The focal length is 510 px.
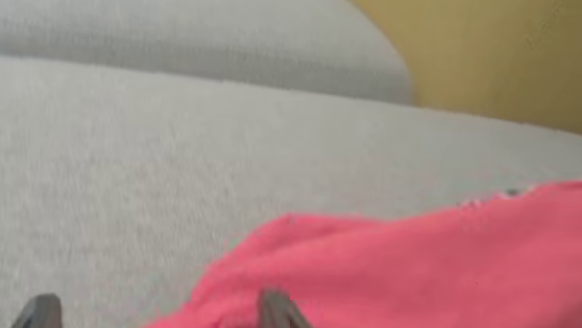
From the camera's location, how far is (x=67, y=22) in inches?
19.19

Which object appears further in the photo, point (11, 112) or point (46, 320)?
point (11, 112)

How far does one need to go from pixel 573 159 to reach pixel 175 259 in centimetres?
37.0

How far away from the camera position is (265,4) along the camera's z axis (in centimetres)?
64.2

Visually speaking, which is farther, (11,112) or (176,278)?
(11,112)

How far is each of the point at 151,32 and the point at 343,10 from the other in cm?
30.3

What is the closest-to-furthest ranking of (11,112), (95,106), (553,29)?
(11,112)
(95,106)
(553,29)

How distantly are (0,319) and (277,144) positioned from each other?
197 mm

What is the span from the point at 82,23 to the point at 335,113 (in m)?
0.273

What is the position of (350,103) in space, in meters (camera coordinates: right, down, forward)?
(0.042, -0.043, 0.416)

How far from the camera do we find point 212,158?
27.8 cm

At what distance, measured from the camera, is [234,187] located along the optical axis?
0.855ft

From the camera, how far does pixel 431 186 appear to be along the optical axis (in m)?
0.328

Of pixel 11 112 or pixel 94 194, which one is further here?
pixel 11 112

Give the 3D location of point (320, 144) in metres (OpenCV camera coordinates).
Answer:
(0.017, -0.011, 0.332)

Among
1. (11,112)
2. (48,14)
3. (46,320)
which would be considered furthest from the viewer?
(48,14)

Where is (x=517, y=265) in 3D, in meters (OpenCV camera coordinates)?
(0.060, 0.028, 0.153)

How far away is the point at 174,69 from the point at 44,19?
136mm

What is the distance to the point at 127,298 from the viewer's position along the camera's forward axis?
6.98 inches

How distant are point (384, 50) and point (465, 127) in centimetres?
29.0

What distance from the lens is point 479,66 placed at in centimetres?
71.7

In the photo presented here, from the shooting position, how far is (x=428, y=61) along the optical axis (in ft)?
2.519

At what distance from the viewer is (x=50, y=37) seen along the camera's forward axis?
477 millimetres
